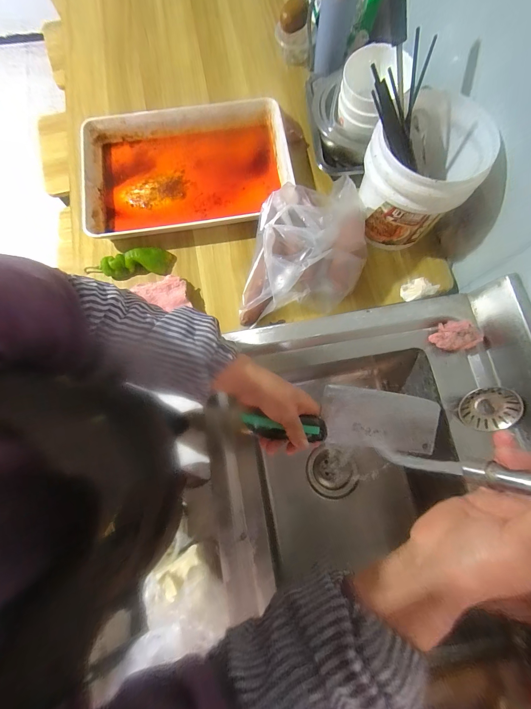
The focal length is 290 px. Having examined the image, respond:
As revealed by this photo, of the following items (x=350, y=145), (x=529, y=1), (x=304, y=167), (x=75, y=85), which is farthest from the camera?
(x=529, y=1)

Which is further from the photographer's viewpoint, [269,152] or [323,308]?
[269,152]

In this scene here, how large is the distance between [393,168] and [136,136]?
1.538 feet

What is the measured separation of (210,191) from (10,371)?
44.4 cm

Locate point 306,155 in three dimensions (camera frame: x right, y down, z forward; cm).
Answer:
(8.0, -38.9, 56.2)

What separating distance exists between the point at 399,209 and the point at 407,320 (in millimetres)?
159

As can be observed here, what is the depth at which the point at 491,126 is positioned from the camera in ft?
1.23

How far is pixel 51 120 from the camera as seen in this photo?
86.7 centimetres

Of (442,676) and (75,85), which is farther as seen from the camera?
(75,85)

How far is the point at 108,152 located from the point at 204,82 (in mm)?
318

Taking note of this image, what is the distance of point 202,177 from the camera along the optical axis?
52.5 centimetres

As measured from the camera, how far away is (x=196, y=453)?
99.8cm

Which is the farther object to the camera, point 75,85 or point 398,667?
point 75,85

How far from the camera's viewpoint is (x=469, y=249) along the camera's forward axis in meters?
0.45

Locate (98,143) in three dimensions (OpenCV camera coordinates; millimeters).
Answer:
(-305, -386, 527)

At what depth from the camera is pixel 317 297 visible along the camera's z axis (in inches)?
18.07

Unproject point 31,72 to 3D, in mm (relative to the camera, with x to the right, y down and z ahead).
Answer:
(-699, -841, 861)

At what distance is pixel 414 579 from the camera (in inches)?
8.22

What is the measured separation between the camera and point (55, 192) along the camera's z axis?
33.47 inches

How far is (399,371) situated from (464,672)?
14.77 inches

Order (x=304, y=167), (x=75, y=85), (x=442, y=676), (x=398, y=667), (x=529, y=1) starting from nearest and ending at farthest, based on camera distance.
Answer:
(x=398, y=667)
(x=442, y=676)
(x=304, y=167)
(x=75, y=85)
(x=529, y=1)

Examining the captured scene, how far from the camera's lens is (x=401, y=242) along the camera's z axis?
48.0cm

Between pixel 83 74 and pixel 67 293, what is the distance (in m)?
0.74
